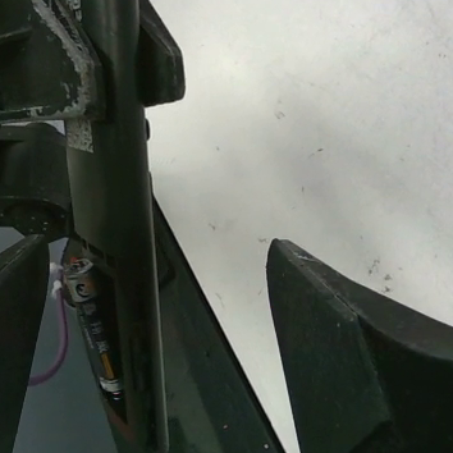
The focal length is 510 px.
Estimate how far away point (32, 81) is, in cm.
14.4
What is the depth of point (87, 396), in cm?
45.5
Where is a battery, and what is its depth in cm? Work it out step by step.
Pixel: (82, 278)
Endpoints: (76, 259), (122, 399)
Span in the image = √((122 - 76)² + (399 - 259)²) = 147 px
Real span ≈ 4.4 cm
Distance from the camera = focal length × real span / span in the image = 510 × 4.4 / 147 = 15.3 cm
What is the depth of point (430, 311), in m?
0.285
